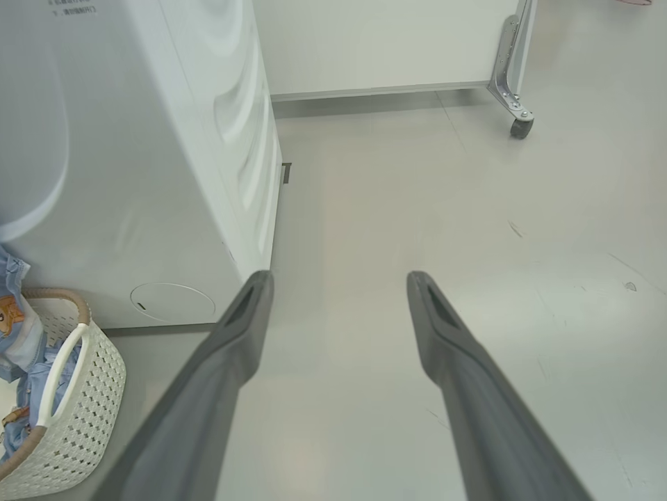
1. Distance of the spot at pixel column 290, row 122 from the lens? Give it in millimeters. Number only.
1047
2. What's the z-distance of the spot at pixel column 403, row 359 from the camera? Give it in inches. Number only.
19.5
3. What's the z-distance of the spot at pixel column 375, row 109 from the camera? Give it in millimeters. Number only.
1069
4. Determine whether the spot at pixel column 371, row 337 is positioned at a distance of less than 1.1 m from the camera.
yes
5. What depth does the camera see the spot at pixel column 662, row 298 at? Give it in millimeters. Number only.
537
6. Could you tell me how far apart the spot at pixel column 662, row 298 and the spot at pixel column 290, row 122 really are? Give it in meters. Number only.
0.953
